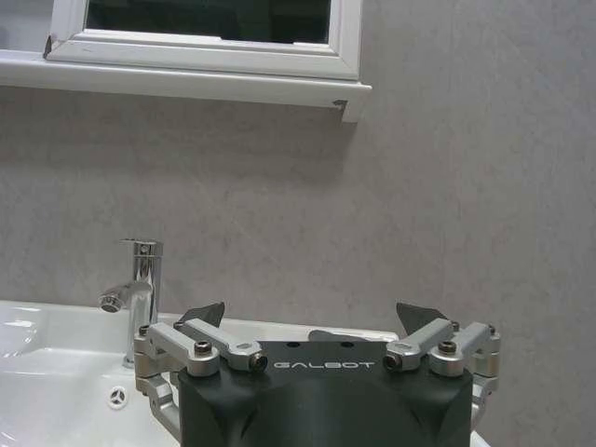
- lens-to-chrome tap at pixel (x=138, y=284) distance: 0.53 m
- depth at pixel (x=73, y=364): 0.55 m
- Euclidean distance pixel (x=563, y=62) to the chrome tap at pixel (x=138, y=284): 0.82 m
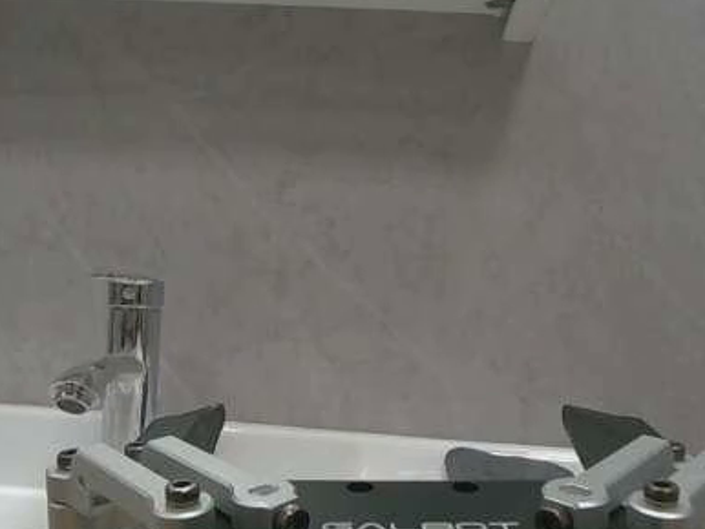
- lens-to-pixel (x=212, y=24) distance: 0.67 m
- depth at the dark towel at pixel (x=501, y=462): 0.57 m
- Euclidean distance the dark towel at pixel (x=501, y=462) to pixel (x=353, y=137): 0.31 m
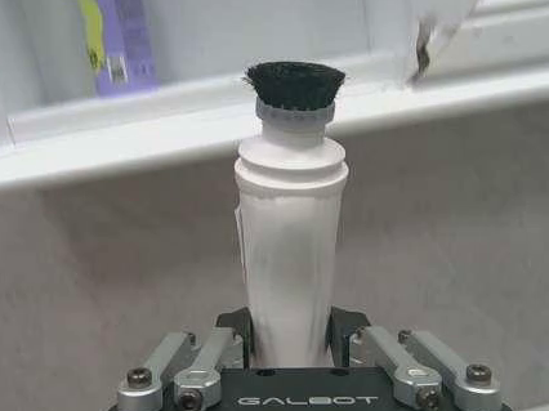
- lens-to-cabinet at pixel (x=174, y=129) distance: 0.32 m
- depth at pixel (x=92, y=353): 0.48 m
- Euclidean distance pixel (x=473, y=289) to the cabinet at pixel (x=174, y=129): 0.35 m
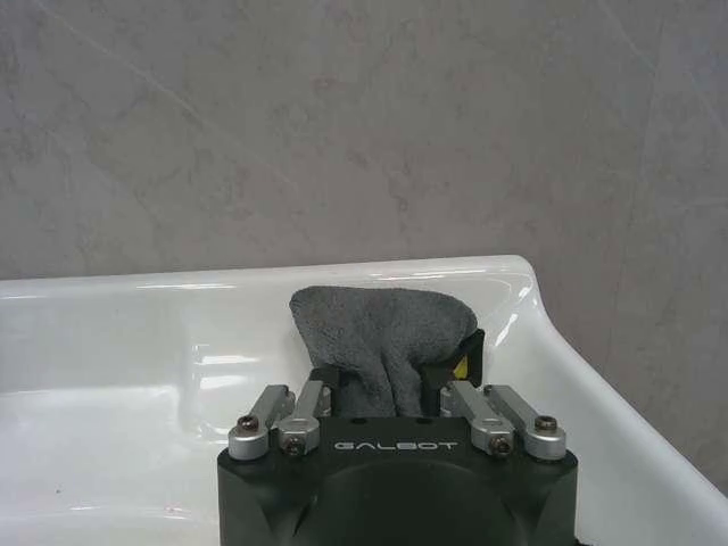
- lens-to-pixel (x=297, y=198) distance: 0.28 m
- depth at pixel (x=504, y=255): 0.30 m
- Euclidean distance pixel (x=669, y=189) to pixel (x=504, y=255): 0.12 m
